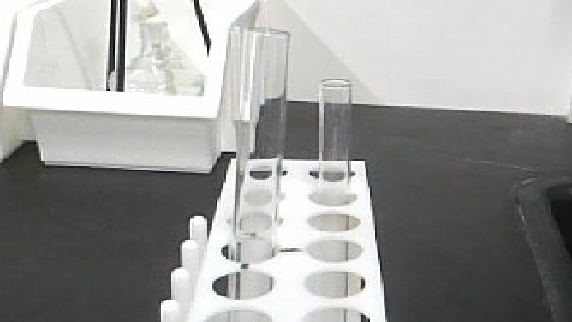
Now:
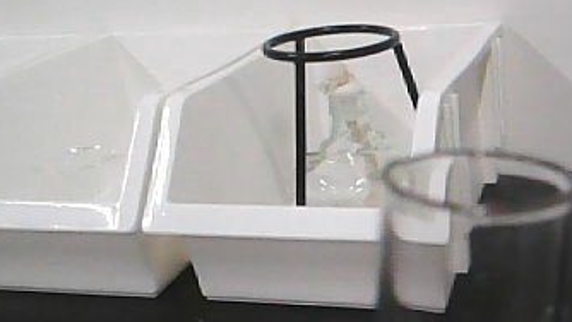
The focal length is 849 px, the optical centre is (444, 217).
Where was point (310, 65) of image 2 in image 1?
out of view
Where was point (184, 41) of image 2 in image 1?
out of view
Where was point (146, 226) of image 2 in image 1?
[6, 101]
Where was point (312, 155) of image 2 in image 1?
[127, 65]
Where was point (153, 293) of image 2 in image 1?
out of view
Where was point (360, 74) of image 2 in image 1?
[164, 10]
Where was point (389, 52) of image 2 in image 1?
out of view
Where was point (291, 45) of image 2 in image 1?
out of view
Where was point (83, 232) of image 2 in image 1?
out of view
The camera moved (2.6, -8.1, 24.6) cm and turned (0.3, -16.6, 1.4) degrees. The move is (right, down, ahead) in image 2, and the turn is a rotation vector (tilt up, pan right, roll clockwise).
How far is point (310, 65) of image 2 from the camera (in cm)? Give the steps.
Same point in image 1: out of view, so can't triangulate
Estimated depth ≈ 48.2 cm
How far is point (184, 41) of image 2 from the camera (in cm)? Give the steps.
Same point in image 1: out of view, so can't triangulate
Estimated depth ≈ 65.2 cm
